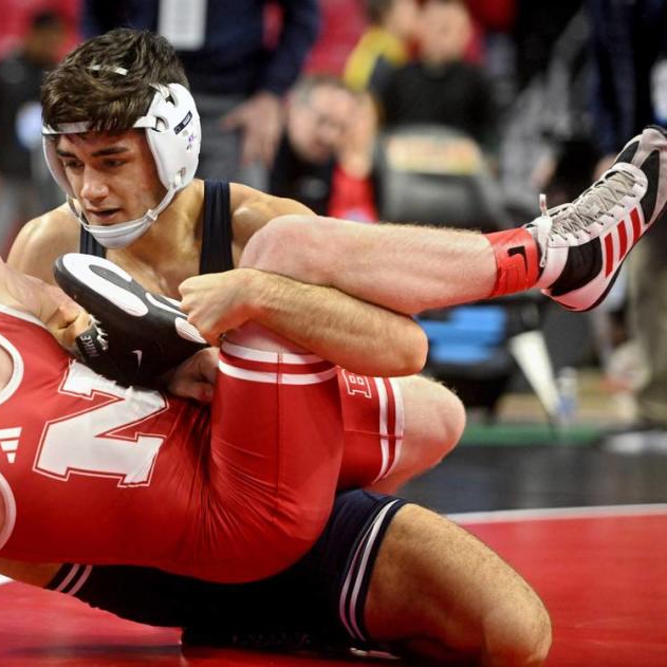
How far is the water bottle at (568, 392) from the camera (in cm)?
1590.6
